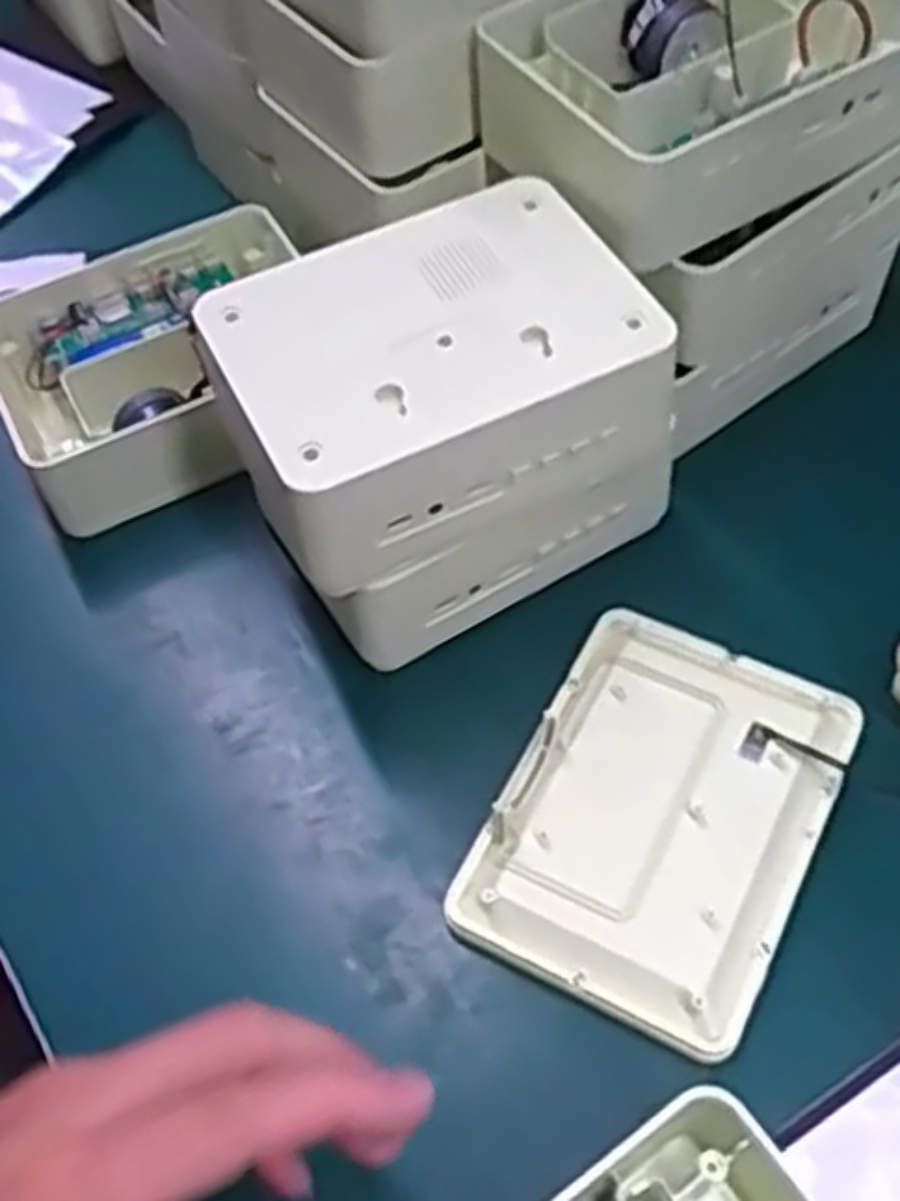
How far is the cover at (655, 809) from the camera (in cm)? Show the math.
Endpoints: (752, 657), (580, 1000)
Actual size ≈ 13.0 cm
Size in the image = √((752 - 580)² + (1000 - 657)²) = 384 px
Focal length ≈ 1180 px
Depth = focal length · actual size / size in the image = 1180 · 13.0 / 384 = 39.9 cm
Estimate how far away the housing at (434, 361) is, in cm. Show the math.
Endpoints: (259, 503), (674, 321)
Actual size ≈ 15.8 cm
Size in the image = √((674 - 259)² + (503 - 321)²) = 453 px
Depth = focal length · actual size / size in the image = 1180 · 15.8 / 453 = 41.2 cm
